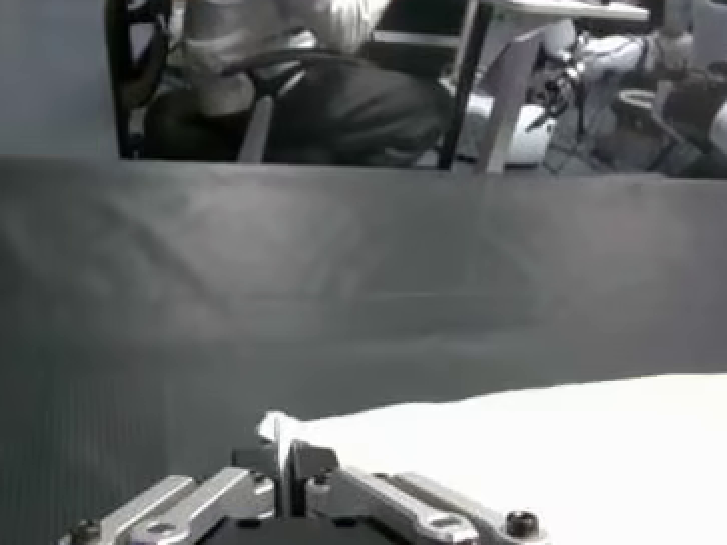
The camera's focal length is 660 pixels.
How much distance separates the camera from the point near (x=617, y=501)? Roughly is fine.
Around 258 mm
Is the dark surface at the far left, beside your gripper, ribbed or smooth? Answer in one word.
Ribbed
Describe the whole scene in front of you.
Your metal gripper is at the bottom of the view, closed on the corner of a bright white, cloth-like item lying on a dark surface. Beyond the surface, a person is sitting in a chair at the upper left, with their head out of view. Some white and black equipment stands in the background at the upper right.
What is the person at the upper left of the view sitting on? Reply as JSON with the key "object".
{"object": "chair"}
